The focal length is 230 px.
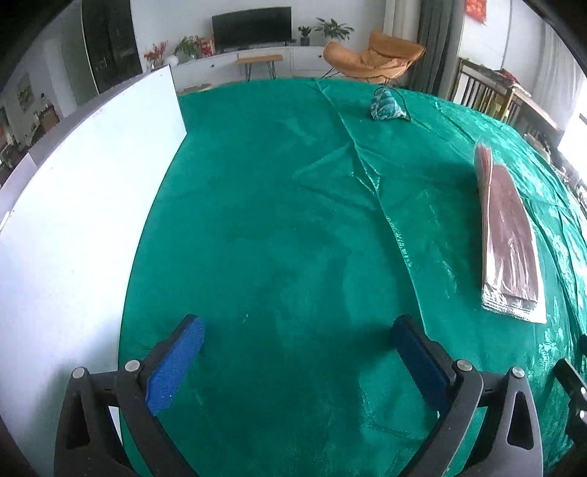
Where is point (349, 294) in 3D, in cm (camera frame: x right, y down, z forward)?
(3.0, 2.4, 12.4)

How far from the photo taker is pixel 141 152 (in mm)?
144

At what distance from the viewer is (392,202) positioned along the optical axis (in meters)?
0.163

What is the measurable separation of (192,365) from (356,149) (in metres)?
0.225

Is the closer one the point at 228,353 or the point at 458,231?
the point at 228,353

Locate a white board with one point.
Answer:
(84, 206)

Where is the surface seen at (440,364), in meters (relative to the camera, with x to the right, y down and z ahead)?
(0.053, 0.042, 0.063)

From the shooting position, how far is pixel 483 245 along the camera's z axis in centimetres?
13.0

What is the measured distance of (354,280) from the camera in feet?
0.421

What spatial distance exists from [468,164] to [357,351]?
10.45 inches

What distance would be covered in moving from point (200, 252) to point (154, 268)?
36 mm

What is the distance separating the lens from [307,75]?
6.400 ft

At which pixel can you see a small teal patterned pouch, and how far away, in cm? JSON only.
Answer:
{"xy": [385, 105], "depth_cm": 23.4}

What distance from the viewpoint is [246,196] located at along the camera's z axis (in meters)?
0.167

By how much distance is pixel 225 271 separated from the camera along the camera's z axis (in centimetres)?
13.2

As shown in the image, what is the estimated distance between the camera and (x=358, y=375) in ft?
0.324

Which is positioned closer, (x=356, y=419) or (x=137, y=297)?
(x=356, y=419)

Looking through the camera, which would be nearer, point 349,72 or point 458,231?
point 458,231

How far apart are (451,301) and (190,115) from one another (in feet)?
1.266
